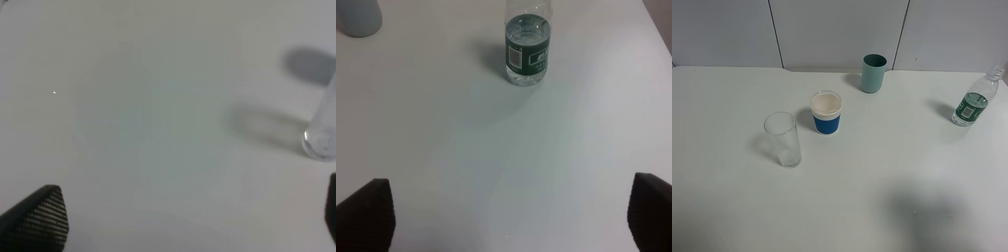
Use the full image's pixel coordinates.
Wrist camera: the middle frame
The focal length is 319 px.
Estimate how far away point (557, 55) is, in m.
0.45
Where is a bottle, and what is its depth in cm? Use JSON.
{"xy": [527, 53], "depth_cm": 36.1}
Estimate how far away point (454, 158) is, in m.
0.35
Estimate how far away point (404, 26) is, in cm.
48.2
